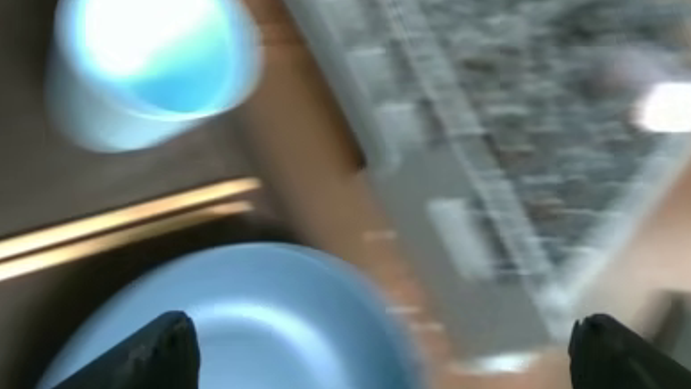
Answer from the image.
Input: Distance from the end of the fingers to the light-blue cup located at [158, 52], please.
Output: 9.8 in
